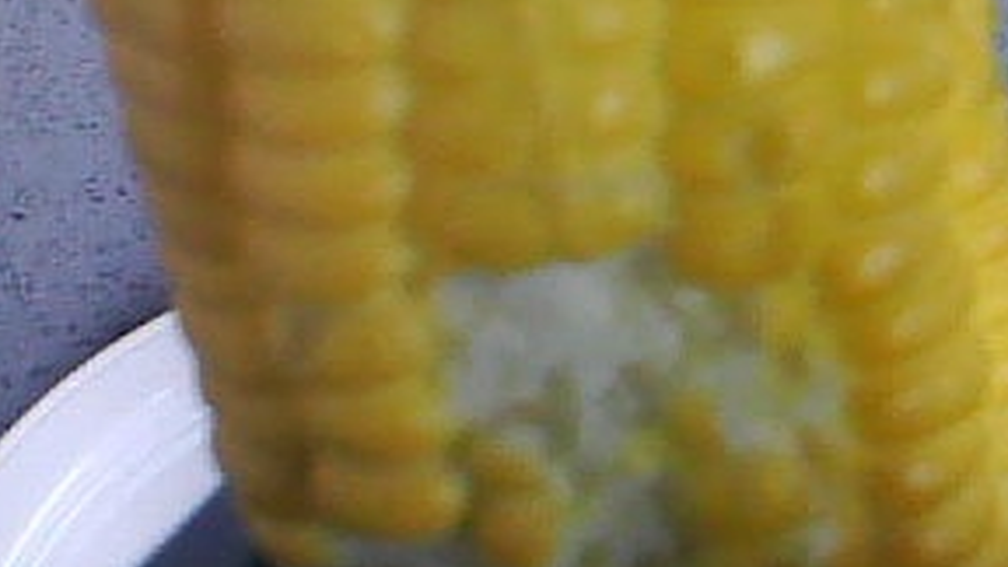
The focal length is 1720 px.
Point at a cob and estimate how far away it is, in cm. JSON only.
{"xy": [547, 5], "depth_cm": 7.8}
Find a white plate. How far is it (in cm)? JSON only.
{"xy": [103, 470], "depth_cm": 38.2}
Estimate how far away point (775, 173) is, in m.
0.083
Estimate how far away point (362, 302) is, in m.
0.082
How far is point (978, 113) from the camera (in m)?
0.090
